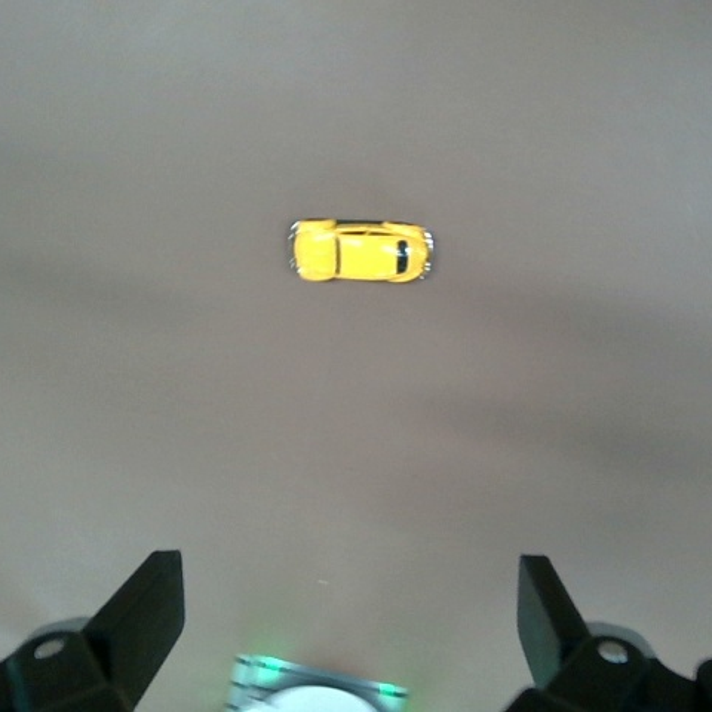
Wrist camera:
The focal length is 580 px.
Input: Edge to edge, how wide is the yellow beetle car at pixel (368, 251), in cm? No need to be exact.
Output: Best guess: 5 cm.
